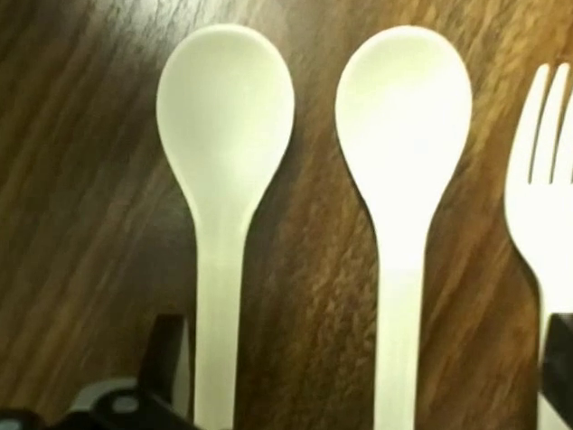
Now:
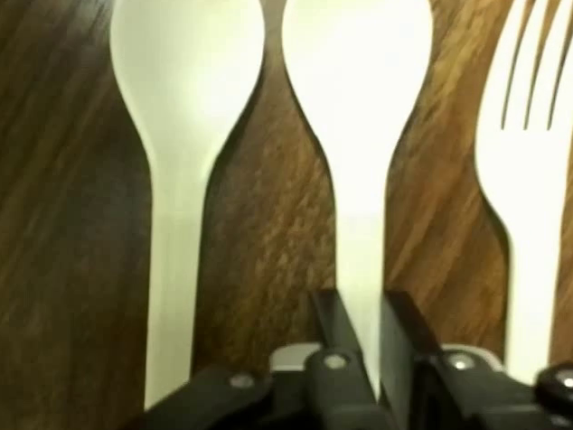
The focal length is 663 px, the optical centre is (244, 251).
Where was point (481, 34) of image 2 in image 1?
[507, 97]
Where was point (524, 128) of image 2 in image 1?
[550, 182]
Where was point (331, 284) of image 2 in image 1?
[373, 330]
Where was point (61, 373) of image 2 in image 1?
hidden
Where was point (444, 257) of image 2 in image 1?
[478, 302]
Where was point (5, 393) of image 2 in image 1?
out of view
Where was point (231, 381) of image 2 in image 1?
on the gripper
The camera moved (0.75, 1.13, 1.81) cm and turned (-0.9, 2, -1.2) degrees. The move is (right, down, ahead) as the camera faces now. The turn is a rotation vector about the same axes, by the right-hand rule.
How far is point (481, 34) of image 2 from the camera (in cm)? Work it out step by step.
Match in image 1: (507, 97)
Lens distortion: small
Without the rotation = (507, 97) rotated by (0.9, -2, 1.2) degrees = (485, 93)
Disparity in y = 93 - 34 = 59 px
Pixels from centre = 93 - 251 = -158 px
Depth = (focal length × move down - pixels from centre × move ahead) / disparity = (663 × 1.13 - (-158) × 1.81) / 59 = (749.19 - (-285.98)) / 59 = 1035.17 / 59 = 17.5 cm
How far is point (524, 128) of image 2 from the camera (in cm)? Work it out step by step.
Match in image 1: (550, 182)
Lens distortion: small
Without the rotation = (550, 182) rotated by (0.9, -2, 1.2) degrees = (524, 179)
Disparity in y = 179 - 128 = 51 px
Pixels from centre = 179 - 251 = -72 px
Depth = (focal length × move down - pixels from centre × move ahead) / disparity = (663 × 1.13 - (-72) × 1.81) / 51 = (749.19 - (-130.32)) / 51 = 879.51 / 51 = 17.2 cm
